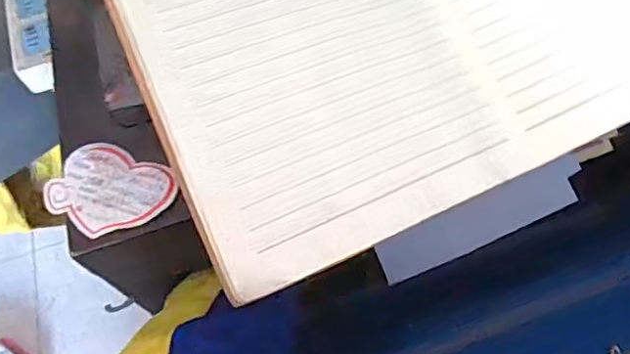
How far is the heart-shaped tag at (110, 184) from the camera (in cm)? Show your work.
Edge pixels: (42, 190), (179, 190)
Physical size ~ 7.6 cm
Size in pixels = 179 - 42 = 137 px
Focal length ~ 590 px
Distance = focal length * physical size / size in pixels = 590 * 7.6 / 137 = 32.7 cm
